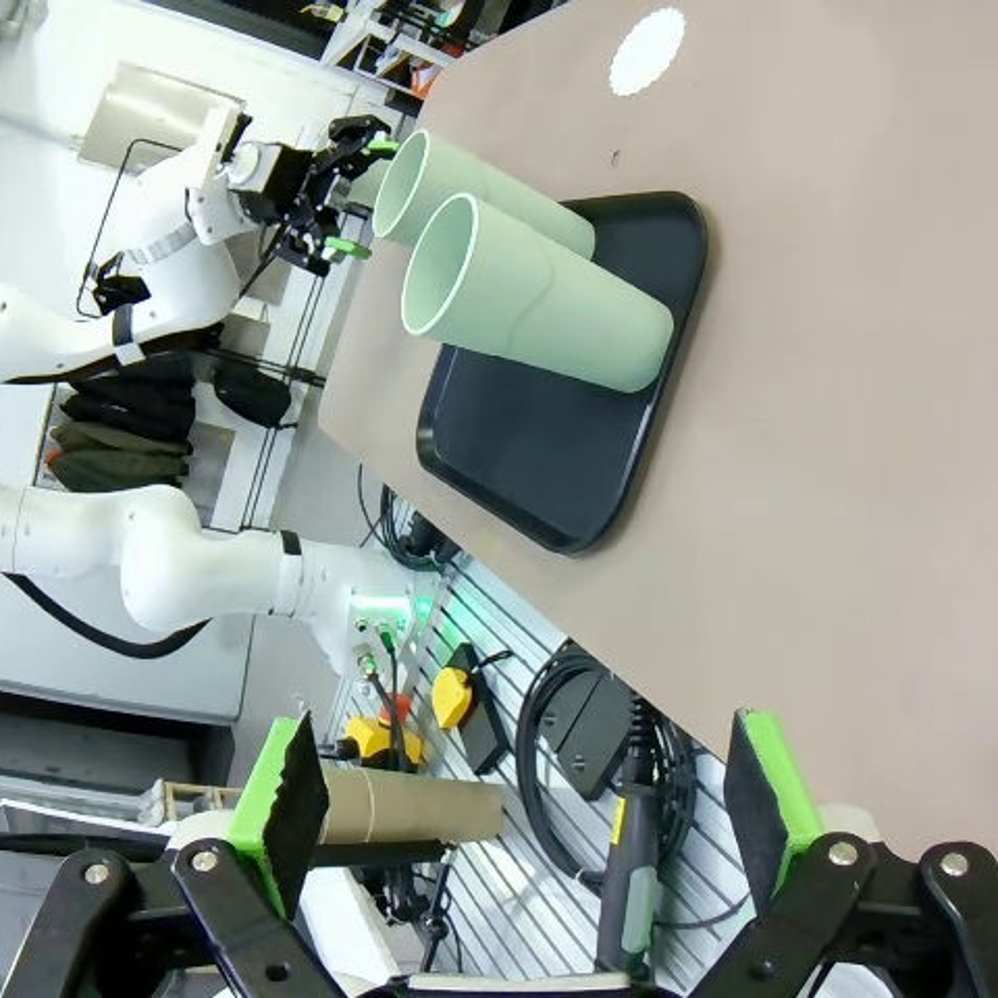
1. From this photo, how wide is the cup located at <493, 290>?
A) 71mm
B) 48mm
A
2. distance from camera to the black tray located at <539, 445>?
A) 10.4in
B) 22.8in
B
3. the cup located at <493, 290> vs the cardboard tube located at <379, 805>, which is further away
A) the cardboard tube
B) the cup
A
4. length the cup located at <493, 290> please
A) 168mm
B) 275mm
A
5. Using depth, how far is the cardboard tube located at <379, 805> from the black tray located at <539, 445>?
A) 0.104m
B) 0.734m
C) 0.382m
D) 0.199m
C
